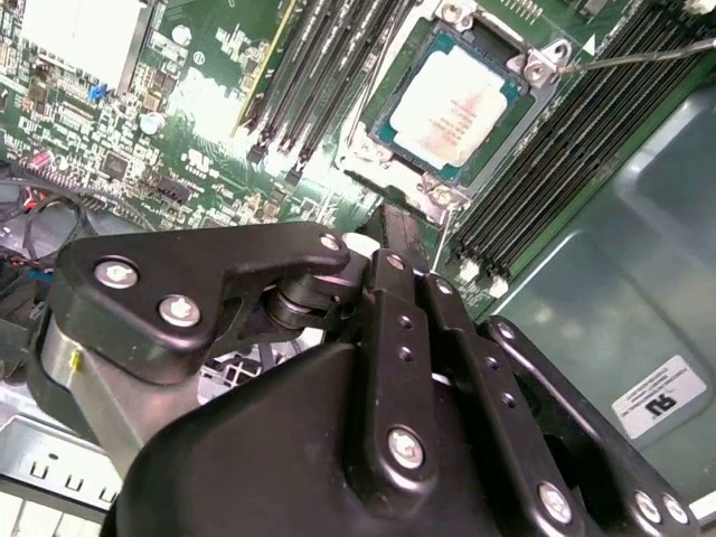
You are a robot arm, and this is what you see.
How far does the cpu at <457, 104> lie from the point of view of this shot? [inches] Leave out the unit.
8.0
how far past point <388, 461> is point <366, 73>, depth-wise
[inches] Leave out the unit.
5.6
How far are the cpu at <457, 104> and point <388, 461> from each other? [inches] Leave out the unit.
7.1
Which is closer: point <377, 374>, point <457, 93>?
point <377, 374>
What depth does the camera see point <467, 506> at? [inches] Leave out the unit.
2.7
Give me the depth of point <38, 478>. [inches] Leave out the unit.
9.5
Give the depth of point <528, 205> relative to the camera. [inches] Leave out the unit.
9.1
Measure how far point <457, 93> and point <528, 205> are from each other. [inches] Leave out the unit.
2.8
